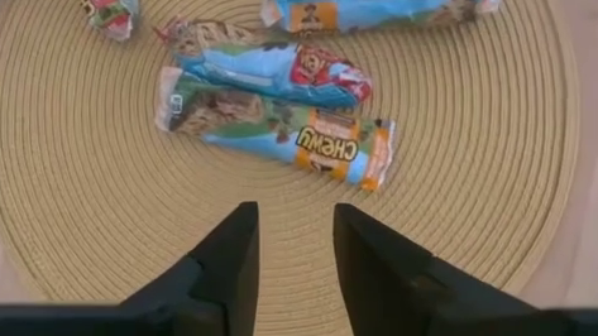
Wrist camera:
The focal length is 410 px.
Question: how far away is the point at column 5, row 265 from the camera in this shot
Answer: about 8.9 inches

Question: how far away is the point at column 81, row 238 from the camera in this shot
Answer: about 9.0 inches

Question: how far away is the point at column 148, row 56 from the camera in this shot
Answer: about 9.6 inches

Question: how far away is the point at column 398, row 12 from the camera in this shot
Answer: about 9.0 inches

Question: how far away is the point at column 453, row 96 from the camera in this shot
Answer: about 9.6 inches

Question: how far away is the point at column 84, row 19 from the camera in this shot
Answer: about 9.7 inches

